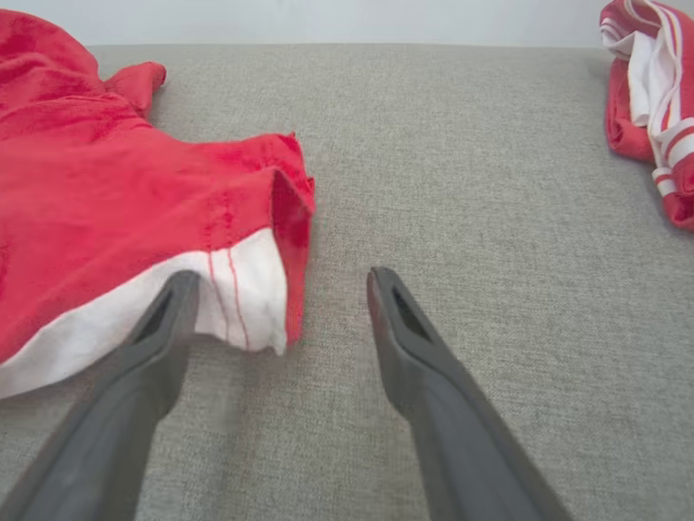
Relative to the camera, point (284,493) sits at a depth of 5.3 inches.
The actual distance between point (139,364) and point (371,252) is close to 5.2 inches.
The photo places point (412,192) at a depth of 8.9 inches.
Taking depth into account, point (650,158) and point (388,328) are 8.7 inches apart.
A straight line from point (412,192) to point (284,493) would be 5.8 inches long.
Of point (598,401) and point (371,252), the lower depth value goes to point (598,401).
